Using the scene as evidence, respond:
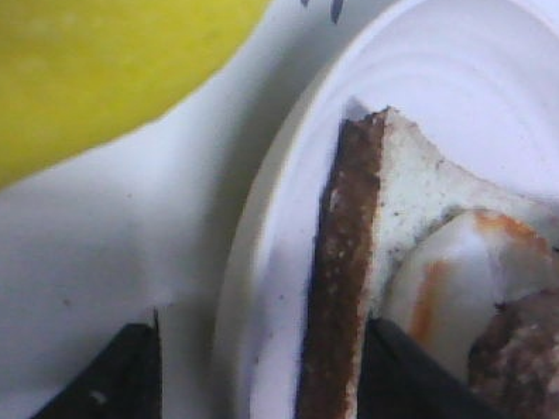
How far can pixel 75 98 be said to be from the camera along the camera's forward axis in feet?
0.240

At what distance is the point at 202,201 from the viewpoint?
0.504 ft

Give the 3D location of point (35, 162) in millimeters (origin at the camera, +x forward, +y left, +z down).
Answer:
(78, 27, -5)

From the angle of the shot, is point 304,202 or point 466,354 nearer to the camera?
point 466,354

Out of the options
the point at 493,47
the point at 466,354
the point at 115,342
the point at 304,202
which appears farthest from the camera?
the point at 493,47

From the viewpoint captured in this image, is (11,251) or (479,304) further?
(479,304)

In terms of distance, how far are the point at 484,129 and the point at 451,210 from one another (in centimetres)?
6.3

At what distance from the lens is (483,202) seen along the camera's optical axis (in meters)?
0.186

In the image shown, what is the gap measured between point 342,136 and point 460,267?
44mm

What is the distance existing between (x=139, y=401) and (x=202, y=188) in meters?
0.060

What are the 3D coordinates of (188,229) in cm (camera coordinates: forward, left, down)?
(15.0, 2.0, 0.4)

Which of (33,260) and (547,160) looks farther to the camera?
(547,160)

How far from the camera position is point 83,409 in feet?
0.281

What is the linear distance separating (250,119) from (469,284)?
0.207ft

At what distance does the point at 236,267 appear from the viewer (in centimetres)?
13.4

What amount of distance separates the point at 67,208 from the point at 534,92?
0.546 feet

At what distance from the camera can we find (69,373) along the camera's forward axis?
0.422 ft

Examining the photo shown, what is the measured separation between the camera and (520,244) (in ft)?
0.568

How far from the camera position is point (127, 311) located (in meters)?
0.138

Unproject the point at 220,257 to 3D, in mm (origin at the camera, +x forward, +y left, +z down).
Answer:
(155, 13, 11)

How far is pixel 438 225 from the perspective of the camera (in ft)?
0.573

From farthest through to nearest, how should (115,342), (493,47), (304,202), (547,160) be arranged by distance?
1. (547,160)
2. (493,47)
3. (304,202)
4. (115,342)
